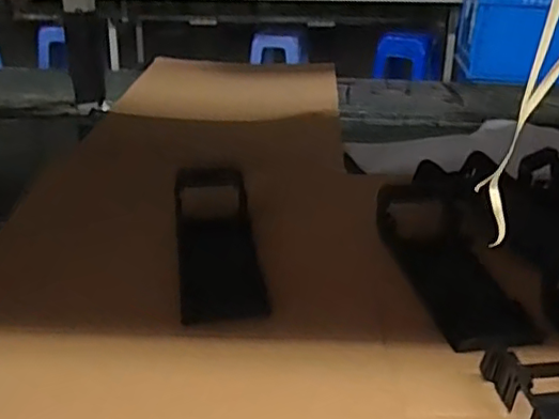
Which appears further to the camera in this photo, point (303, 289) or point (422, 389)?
point (303, 289)

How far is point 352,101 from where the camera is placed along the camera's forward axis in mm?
1228

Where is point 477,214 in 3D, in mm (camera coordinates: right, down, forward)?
(204, 5, 667)

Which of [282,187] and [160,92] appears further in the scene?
[160,92]

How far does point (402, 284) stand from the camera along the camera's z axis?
1.927 feet

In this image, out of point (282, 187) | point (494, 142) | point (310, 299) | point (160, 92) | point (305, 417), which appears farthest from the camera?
point (160, 92)

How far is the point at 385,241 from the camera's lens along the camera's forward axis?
644 mm

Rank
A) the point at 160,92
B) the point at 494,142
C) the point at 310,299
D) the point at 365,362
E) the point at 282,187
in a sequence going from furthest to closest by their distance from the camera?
the point at 160,92, the point at 494,142, the point at 282,187, the point at 310,299, the point at 365,362

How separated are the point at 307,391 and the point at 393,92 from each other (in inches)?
37.41

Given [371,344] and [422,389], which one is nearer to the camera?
[422,389]

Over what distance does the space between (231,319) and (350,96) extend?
785mm

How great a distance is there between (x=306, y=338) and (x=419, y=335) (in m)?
0.09

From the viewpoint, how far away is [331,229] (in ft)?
2.20

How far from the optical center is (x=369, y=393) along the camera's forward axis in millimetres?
466

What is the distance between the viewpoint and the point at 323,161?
0.88 m

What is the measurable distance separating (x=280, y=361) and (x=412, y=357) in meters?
0.10

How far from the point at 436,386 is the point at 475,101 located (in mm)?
888

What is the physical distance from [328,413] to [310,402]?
0.02 meters

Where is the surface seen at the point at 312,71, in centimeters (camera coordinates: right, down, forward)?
(6.8, -28.3, 131.8)

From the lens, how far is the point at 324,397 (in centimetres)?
46.2

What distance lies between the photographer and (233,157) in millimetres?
825

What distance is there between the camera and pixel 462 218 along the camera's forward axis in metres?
0.66

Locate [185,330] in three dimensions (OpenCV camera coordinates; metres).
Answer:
(-0.078, 0.101, 0.534)
